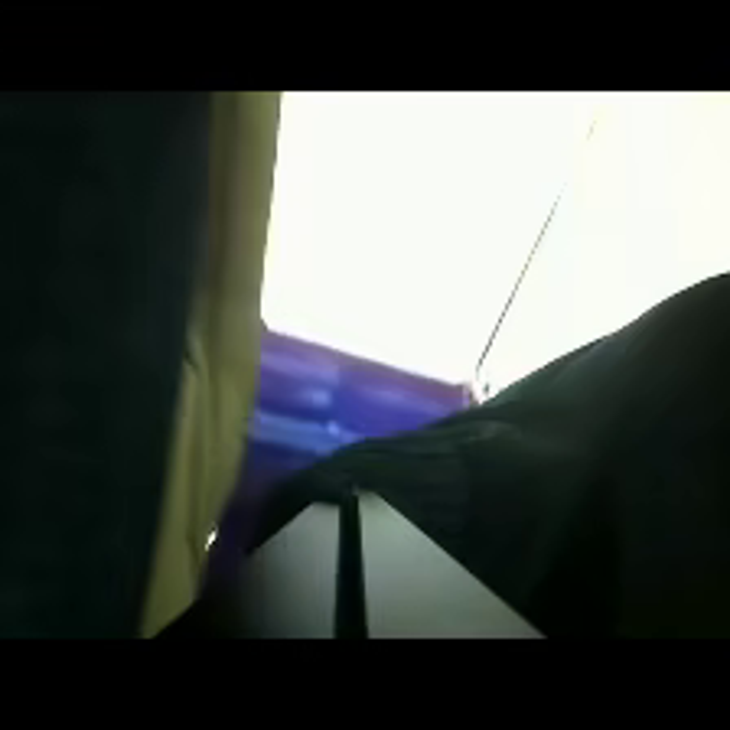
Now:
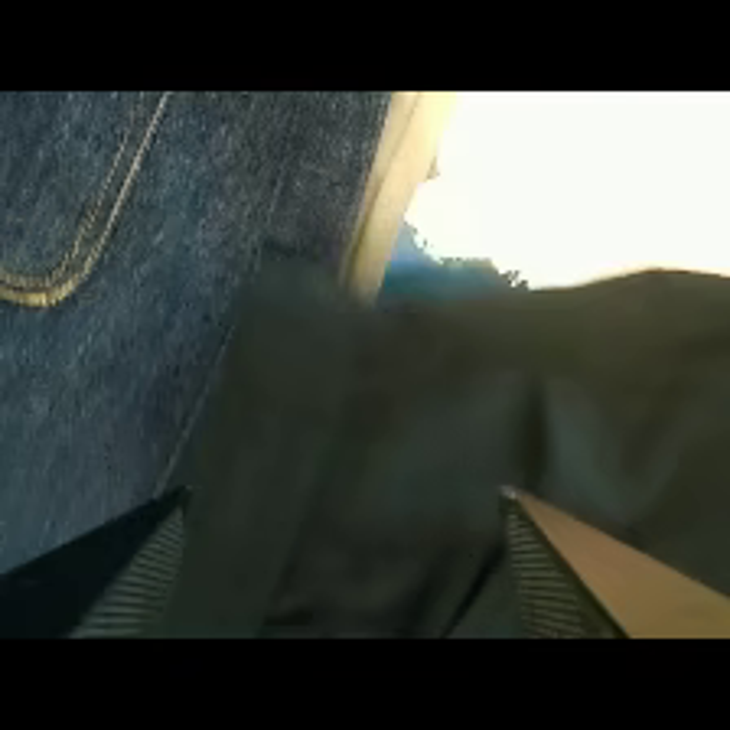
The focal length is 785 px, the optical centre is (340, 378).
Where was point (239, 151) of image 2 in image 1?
out of view
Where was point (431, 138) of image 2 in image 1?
out of view
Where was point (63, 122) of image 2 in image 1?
out of view
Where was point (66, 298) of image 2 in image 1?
out of view
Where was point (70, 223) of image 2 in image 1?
out of view
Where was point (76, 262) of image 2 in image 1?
out of view
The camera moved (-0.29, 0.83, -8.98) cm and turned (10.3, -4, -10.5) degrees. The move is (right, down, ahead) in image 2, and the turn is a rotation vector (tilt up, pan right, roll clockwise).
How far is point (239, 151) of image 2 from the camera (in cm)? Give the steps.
In image 1: out of view, so can't triangulate
Estimated depth ≈ 26.4 cm
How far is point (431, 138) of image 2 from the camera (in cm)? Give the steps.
In image 1: out of view, so can't triangulate
Estimated depth ≈ 28.4 cm
